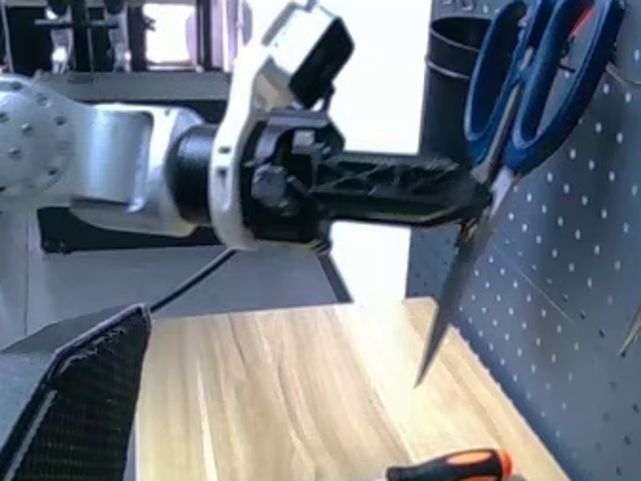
### Order the spot at 134,181 and the spot at 193,480 by distance to the camera: which is closest?
the spot at 134,181

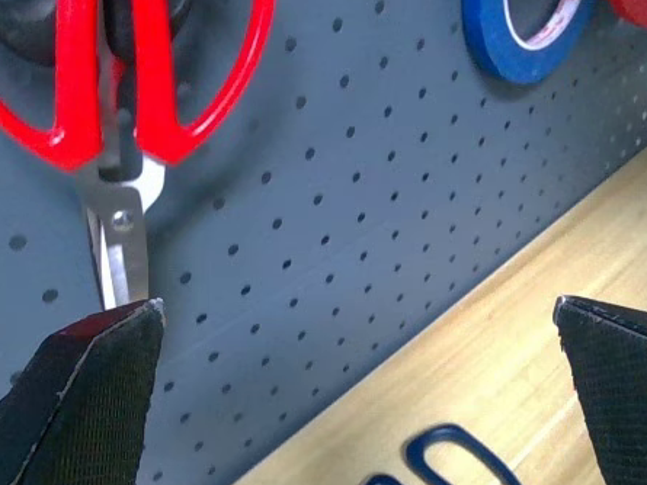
### Order the spot at 604,312 and the spot at 5,289 by distance to the camera: which is closest?
the spot at 604,312

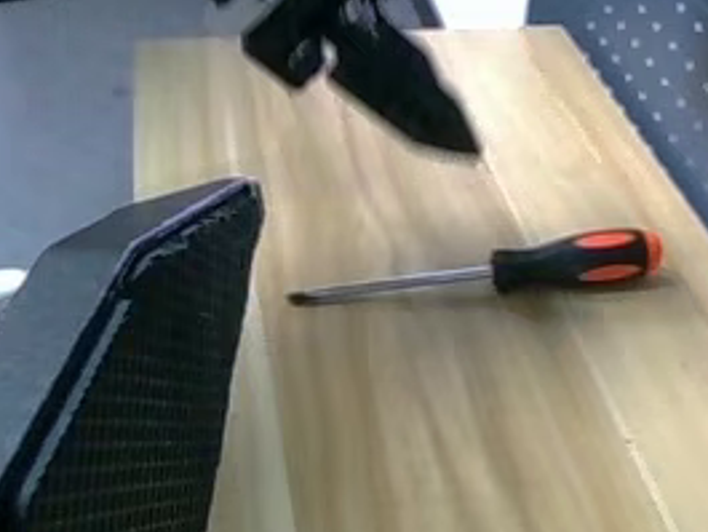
### Order the spot at 524,495 and the spot at 549,164 by distance to the camera: which is closest?
the spot at 524,495

